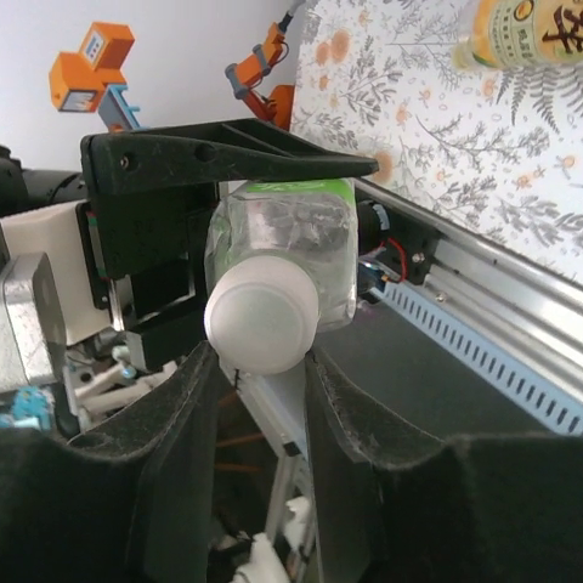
- In the direction the gripper is pointing, how far off is the amber bottle?
- 0.267 m.
- For alignment with the amber bottle, what lateral step should the arm take?
- 0.200 m to the right.
- The whitish cap: nearer than 0.01 m to the end effector's fingertips? Yes or no?
- No.
